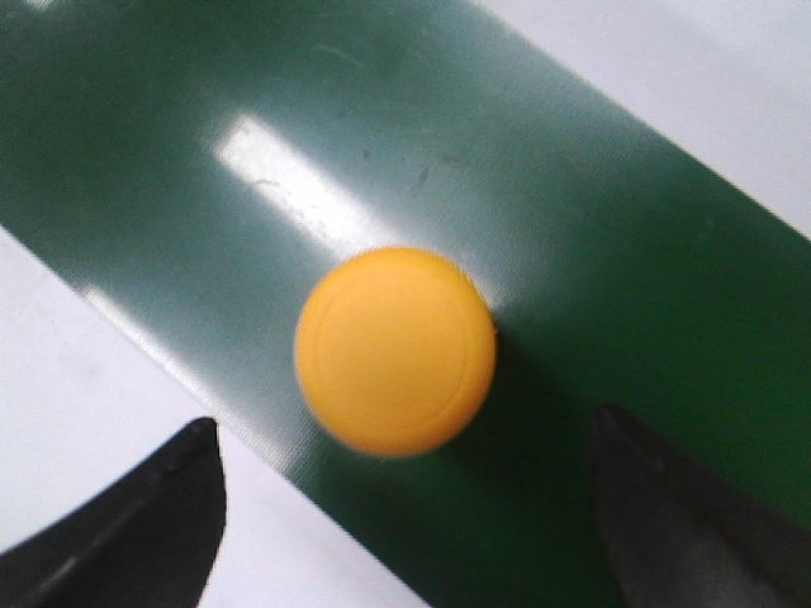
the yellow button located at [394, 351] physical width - 3.8 cm
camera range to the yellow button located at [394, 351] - 11.3 cm
